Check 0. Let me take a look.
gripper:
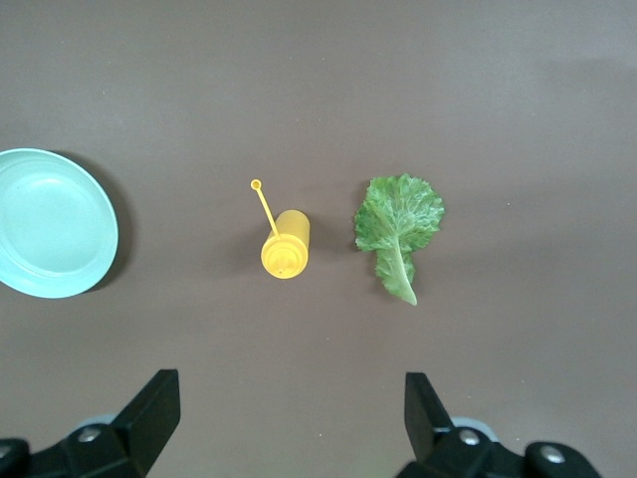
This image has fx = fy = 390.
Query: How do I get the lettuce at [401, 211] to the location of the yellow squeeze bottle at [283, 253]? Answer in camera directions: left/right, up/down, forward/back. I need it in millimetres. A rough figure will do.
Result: Left 141 millimetres / down 50 millimetres / back 130 millimetres
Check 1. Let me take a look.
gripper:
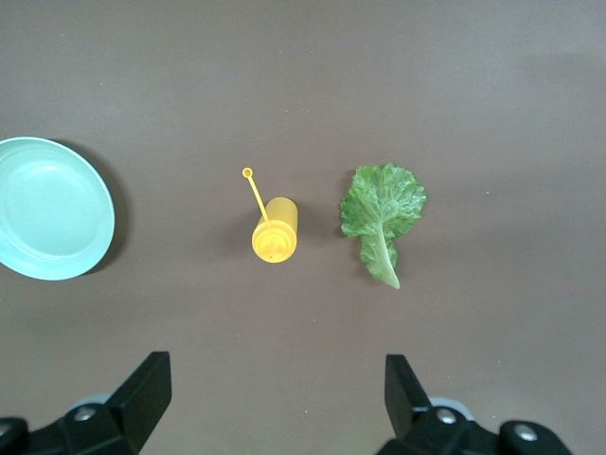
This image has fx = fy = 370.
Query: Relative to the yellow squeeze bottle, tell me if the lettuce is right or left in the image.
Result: Right
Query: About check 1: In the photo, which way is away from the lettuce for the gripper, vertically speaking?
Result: Down
